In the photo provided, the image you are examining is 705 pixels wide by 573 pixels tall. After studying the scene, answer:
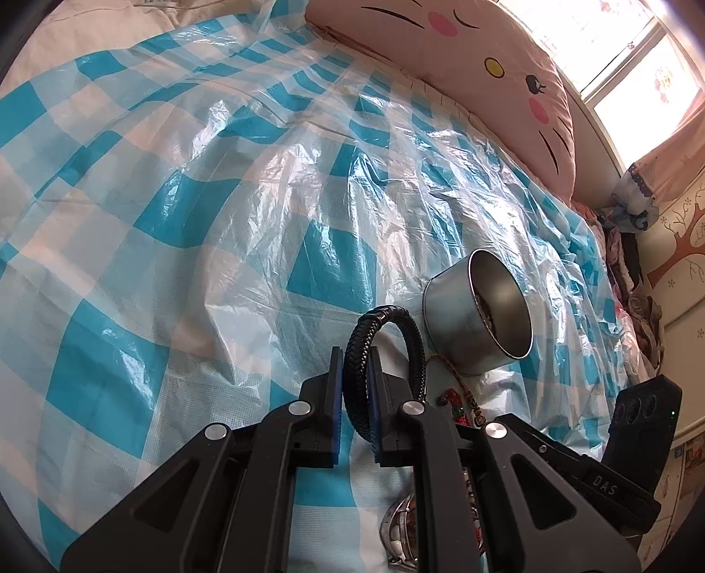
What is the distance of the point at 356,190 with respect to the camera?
0.692ft

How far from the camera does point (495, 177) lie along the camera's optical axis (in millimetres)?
485

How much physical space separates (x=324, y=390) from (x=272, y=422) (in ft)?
0.078

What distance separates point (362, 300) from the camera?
17.0 centimetres

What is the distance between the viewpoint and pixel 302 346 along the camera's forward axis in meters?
0.141

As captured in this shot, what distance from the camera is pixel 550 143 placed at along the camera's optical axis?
60.4cm

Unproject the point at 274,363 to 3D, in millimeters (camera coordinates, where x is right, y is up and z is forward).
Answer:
(-36, -37, 122)

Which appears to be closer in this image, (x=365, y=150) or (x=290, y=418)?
(x=290, y=418)

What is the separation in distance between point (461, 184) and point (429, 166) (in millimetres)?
65

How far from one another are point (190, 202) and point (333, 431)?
0.154 m

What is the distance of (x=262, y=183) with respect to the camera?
0.545 ft

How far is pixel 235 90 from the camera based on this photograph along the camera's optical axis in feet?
0.670

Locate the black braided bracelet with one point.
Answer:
[383, 353]

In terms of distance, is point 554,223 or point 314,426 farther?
point 554,223

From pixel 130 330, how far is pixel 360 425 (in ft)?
0.385

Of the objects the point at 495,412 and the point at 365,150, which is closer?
the point at 495,412

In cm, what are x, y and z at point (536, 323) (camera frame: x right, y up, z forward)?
(21.9, -4.3, 26.4)

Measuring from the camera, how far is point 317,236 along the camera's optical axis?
0.173 m
